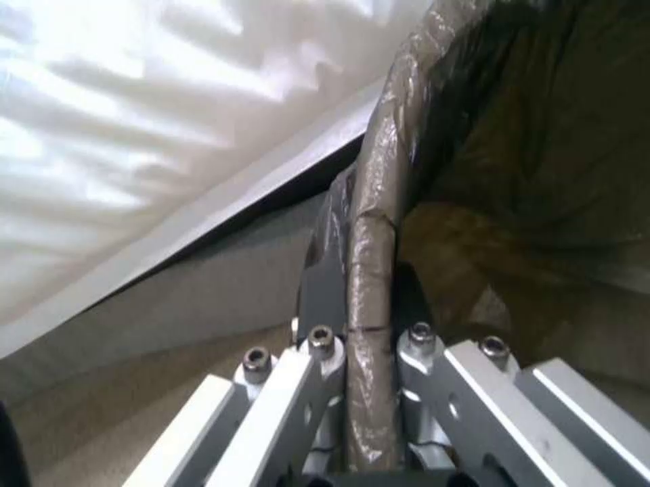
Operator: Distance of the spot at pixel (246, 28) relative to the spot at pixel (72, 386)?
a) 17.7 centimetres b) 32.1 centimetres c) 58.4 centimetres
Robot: c
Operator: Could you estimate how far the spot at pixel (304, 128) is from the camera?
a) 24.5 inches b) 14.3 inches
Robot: b
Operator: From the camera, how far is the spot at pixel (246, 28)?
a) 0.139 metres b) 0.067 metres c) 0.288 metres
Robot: c
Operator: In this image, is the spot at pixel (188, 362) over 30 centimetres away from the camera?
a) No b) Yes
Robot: b
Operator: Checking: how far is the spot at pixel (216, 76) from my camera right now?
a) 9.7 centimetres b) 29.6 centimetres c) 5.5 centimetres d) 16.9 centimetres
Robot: b
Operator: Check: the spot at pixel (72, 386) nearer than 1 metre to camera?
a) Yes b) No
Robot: a
